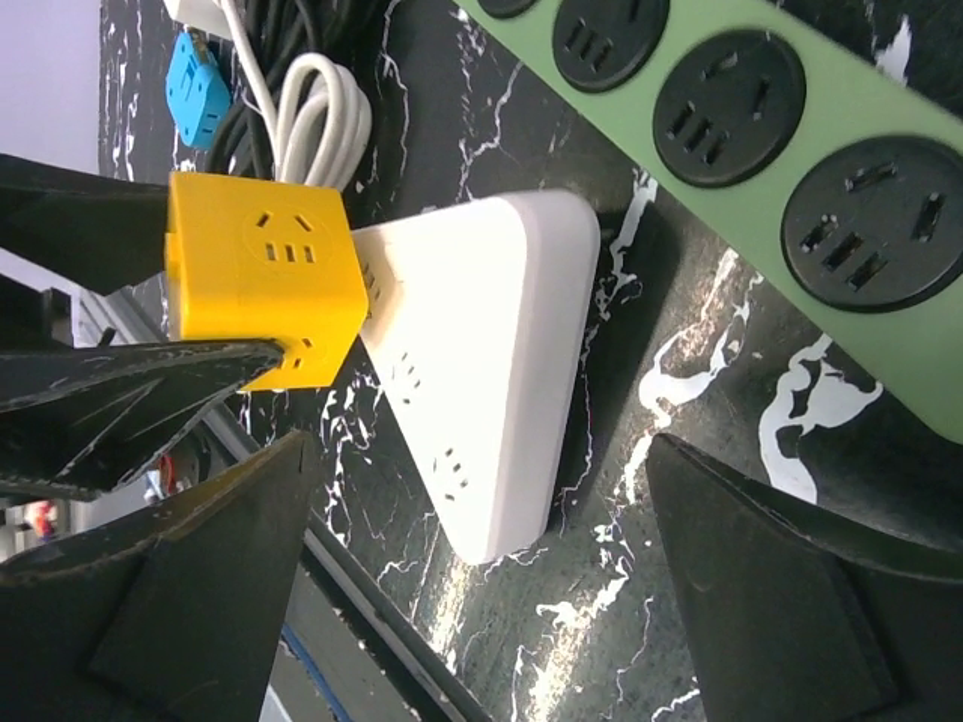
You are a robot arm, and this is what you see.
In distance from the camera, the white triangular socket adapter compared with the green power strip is farther.
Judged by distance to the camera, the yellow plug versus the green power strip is farther.
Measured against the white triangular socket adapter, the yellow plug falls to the left in the image.
